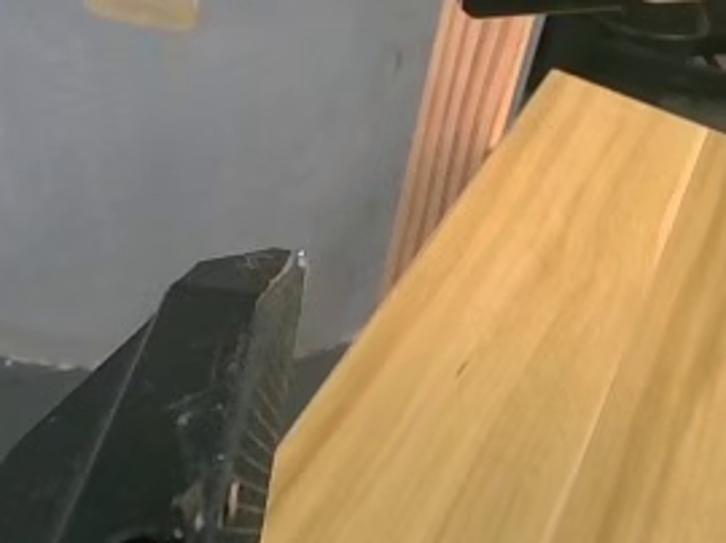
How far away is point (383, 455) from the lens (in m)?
0.405

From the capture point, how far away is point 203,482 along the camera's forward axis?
0.066 m

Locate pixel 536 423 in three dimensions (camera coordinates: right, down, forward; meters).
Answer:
(0.069, 0.060, 0.419)

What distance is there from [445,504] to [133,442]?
32.8cm

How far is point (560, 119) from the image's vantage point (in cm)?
62.2

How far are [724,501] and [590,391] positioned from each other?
2.86 inches

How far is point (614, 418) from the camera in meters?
0.422

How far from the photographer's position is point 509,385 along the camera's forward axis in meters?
0.437

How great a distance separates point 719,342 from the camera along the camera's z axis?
0.462m

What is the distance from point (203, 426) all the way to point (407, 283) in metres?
0.420

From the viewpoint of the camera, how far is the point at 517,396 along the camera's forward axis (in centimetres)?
43.2

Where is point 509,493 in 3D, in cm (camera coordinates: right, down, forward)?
(5.4, 8.2, 39.1)

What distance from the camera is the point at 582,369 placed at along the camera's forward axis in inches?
17.54

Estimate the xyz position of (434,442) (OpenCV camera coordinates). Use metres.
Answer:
(0.028, 0.066, 0.410)

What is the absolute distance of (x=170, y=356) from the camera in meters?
0.076
